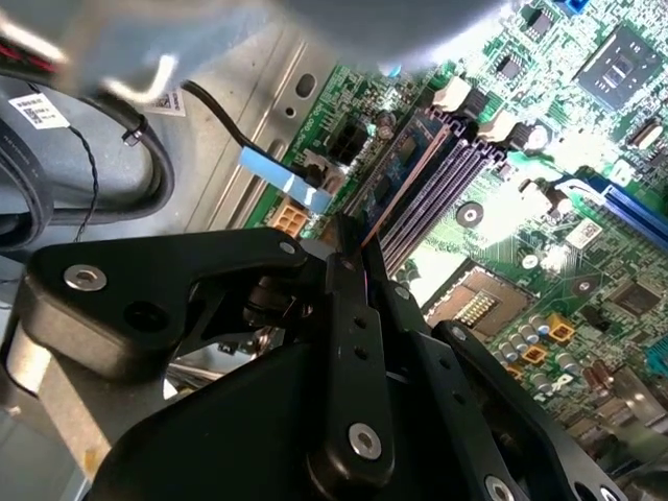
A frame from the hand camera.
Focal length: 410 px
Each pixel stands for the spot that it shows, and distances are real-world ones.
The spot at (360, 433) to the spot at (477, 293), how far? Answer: 15.0 cm
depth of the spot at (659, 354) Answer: 22.1 cm
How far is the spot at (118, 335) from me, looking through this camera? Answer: 6.3 cm
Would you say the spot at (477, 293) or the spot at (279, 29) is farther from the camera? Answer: the spot at (477, 293)
